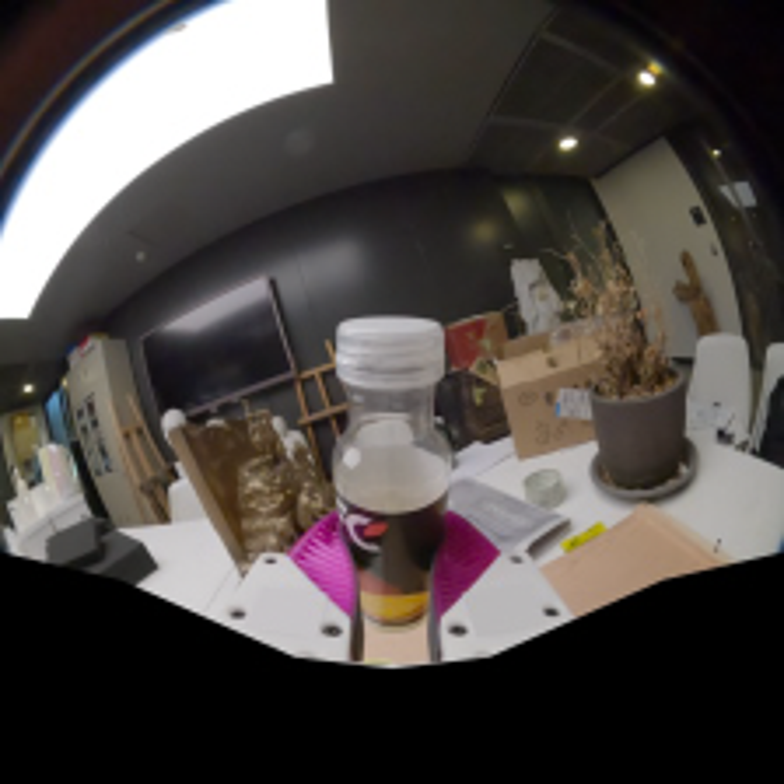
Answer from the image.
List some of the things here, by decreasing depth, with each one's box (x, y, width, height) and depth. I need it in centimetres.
wall-mounted television: [140, 276, 154, 140]; 223.6 cm
cardboard box: [497, 336, 105, 122]; 74.5 cm
small glass bowl: [525, 469, 42, 39]; 58.1 cm
gold statue: [238, 402, 98, 158]; 57.4 cm
grey booklet: [448, 480, 119, 73]; 51.7 cm

